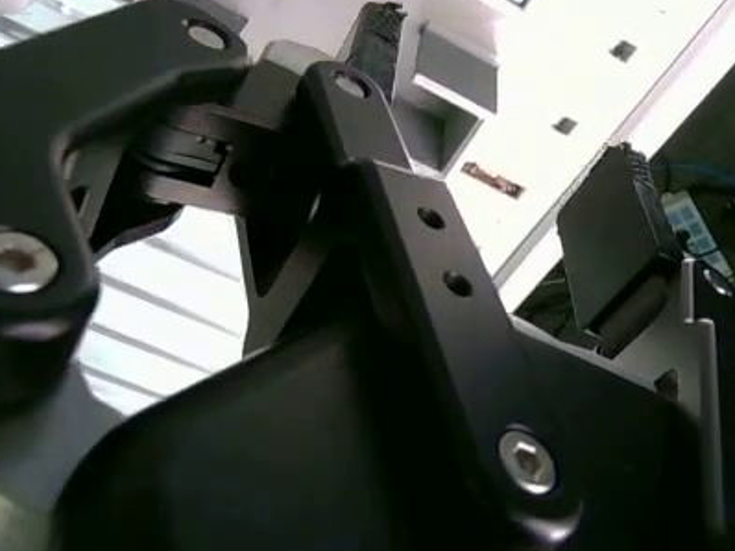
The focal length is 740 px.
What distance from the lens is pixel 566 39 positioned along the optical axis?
27.9 centimetres

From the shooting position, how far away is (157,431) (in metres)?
0.065

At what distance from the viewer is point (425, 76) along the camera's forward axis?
252 millimetres

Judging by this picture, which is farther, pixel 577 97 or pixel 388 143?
pixel 577 97

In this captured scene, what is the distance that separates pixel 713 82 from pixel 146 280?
0.291 m

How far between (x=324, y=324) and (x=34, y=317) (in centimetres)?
3.1

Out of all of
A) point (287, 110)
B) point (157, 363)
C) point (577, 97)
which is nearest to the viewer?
point (287, 110)

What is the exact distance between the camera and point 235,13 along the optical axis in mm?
285

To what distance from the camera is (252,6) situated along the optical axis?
282 millimetres

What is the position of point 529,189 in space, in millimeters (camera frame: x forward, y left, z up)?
(329, -74, 39)

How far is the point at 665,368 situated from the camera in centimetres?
10.5

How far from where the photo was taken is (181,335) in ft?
1.385

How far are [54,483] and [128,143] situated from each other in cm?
4.6

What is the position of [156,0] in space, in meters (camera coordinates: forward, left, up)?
(0.109, 0.031, 0.040)

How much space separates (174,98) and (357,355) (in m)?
0.044

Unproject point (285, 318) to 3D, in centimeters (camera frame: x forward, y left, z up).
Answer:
(10.4, 1.1, -0.6)

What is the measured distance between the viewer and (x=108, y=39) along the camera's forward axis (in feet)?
0.318

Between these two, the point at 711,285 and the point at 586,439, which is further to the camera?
the point at 711,285

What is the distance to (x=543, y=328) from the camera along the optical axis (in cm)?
147.4

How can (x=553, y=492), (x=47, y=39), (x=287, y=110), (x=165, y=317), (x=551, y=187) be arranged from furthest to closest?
(x=165, y=317)
(x=551, y=187)
(x=287, y=110)
(x=47, y=39)
(x=553, y=492)

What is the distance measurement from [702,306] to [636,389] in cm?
2.6

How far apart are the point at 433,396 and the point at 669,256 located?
0.074 m

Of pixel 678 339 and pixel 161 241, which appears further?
pixel 161 241
